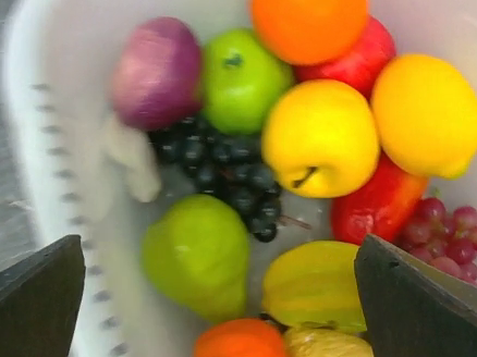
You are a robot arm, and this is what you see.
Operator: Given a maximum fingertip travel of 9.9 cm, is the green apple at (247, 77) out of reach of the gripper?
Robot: yes
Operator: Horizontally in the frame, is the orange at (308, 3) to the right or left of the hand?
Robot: right
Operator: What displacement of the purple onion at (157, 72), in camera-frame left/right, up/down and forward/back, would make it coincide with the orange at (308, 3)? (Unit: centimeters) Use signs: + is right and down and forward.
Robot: +9.0, -4.4, +0.9
